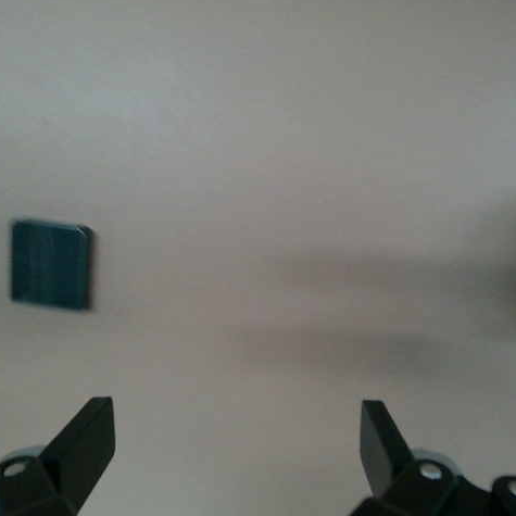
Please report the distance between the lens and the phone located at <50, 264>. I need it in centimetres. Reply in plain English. The phone located at <50, 264> sits about 39.7 cm away.
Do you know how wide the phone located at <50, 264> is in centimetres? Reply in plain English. Approximately 7.6 cm.
